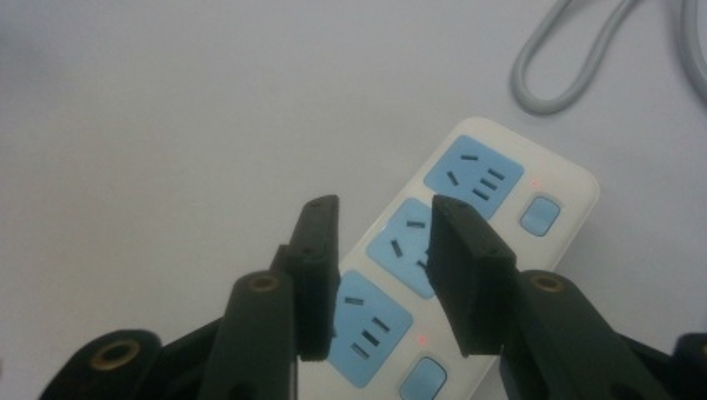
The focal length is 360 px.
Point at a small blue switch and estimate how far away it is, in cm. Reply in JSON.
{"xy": [541, 214], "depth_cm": 15.3}
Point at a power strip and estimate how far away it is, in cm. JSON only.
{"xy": [396, 360], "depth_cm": 13.6}
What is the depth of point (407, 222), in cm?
15.9
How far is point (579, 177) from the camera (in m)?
0.158
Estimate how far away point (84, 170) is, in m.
0.233
